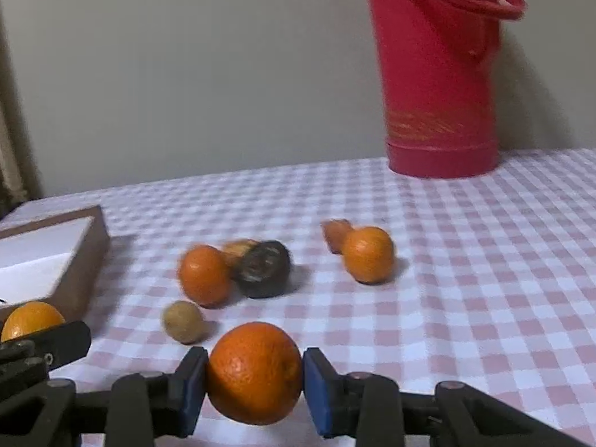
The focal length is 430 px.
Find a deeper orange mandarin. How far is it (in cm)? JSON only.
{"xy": [255, 374], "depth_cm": 12.4}
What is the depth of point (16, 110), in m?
0.721
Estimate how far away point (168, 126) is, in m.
0.659
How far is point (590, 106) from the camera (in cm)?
45.9
